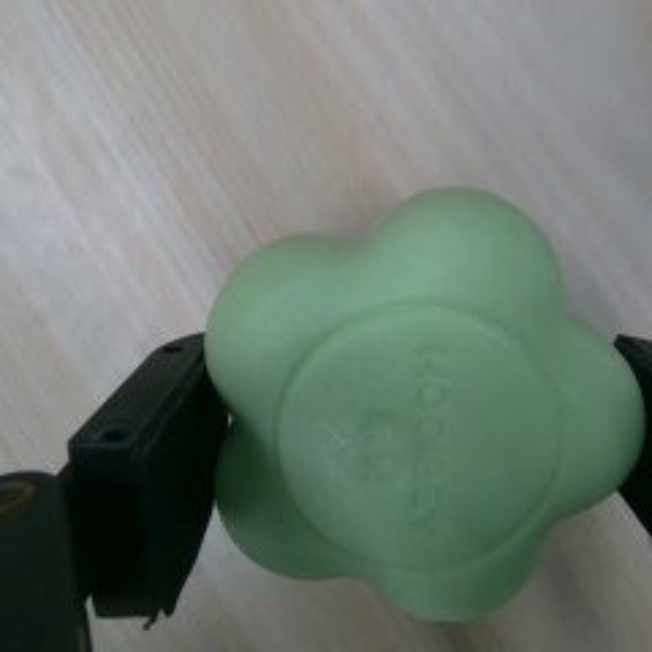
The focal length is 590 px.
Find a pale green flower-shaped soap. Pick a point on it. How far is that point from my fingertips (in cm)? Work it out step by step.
Where the fingertips would meet: at (404, 360), depth ≈ 11.2 cm
Pale green flower-shaped soap: at (436, 403), depth ≈ 7.0 cm
Ahead = object depth - fingertip depth = 7.0 - 11.2 = -4.2 cm
Right of the fingertips ≈ 0.0 cm
Down from the fingertips ≈ 0.3 cm
Straight-line distance = √(ahead² + right² + down²) = √((-4.2)² + 0.0² + 0.3²) = 4.2 cm
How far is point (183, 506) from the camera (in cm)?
7.6
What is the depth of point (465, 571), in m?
0.074
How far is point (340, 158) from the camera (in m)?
0.127
